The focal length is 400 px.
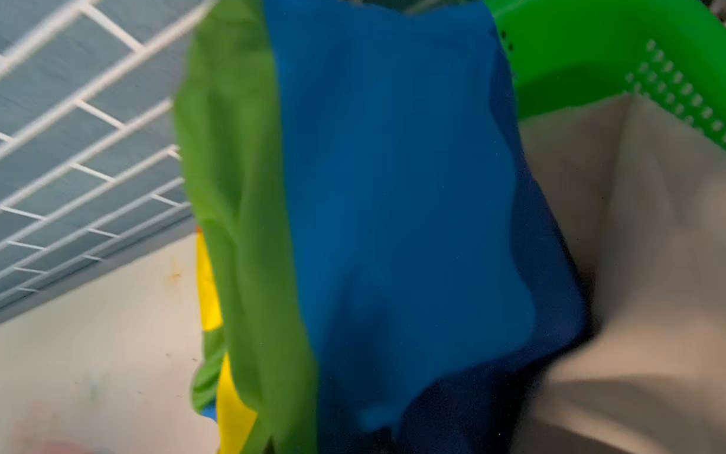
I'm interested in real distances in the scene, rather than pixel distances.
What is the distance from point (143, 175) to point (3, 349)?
38.1 cm

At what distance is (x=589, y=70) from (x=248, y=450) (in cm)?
29.2

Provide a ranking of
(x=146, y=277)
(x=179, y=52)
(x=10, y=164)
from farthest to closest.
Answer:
(x=146, y=277)
(x=10, y=164)
(x=179, y=52)

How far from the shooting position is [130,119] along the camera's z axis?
0.900ft

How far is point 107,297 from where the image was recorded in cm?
44.6

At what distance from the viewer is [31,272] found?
0.433 metres

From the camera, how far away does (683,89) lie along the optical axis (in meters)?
0.227

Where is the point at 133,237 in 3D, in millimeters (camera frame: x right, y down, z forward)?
(-266, 12, 434)

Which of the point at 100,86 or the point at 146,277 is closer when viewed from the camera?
the point at 100,86

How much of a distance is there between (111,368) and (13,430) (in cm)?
17.7

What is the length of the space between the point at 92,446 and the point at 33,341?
0.173 m

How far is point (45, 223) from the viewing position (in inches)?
14.10

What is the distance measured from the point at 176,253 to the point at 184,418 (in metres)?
0.158

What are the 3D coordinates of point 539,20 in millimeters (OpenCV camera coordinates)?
(108, -120, 257)

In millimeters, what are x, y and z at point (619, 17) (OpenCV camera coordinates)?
(143, -112, 239)

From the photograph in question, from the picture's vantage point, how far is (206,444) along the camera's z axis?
1.177 feet

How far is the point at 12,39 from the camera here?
19.6 centimetres

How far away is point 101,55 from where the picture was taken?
222 mm

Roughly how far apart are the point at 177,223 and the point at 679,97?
434mm

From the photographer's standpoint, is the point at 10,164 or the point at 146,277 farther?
the point at 146,277

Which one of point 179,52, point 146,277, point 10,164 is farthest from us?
point 146,277

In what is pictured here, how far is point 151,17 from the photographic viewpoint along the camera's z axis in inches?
8.33
